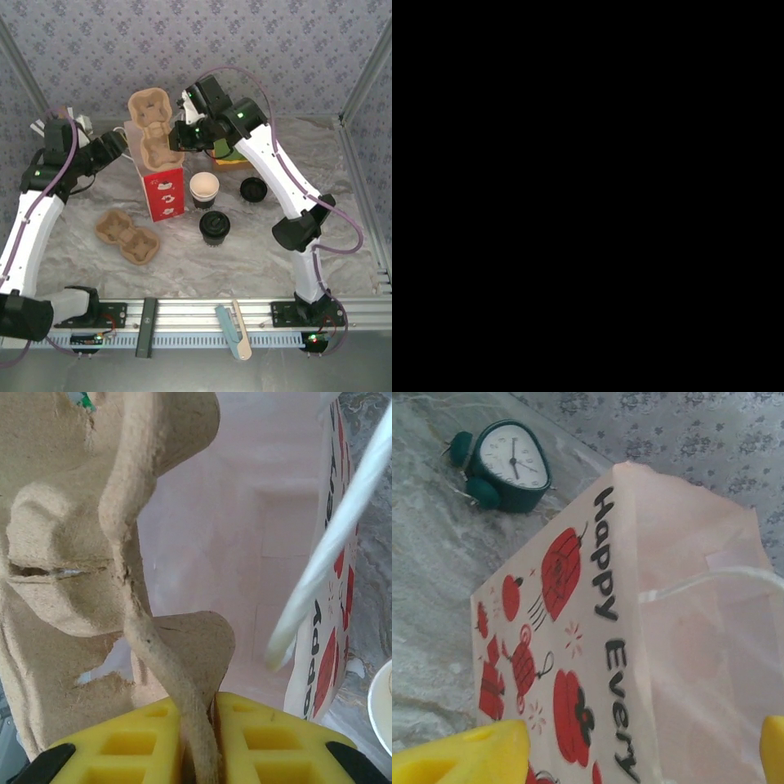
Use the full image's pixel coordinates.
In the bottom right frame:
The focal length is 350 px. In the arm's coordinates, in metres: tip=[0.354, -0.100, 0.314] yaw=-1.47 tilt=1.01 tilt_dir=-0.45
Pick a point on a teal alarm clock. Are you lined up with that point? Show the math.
Teal alarm clock: at (505, 465)
Spot straight below the gripper: (429, 736)
Gap right in the picture ≈ 0.012 m
Gap up in the picture ≈ 0.273 m
Picture right, in the arm's axes = (cos(yaw), sin(yaw)) = (cos(-1.47), sin(-1.47)) = (0.101, -0.995)
Picture up, in the arm's axes = (-sin(yaw), cos(yaw)) = (0.995, 0.101)
Move = gap right · picture right + gap up · picture up = 0.012 · (0.101, -0.995) + 0.273 · (0.995, 0.101) = (0.273, 0.016) m
Goal = tip + move = (0.354, -0.100) + (0.273, 0.016) = (0.627, -0.084) m
Distance to move = √(0.273² + 0.016²) = 0.273 m
Lined up (within 0.02 m)? 0.273 ≥ 0.02, so no
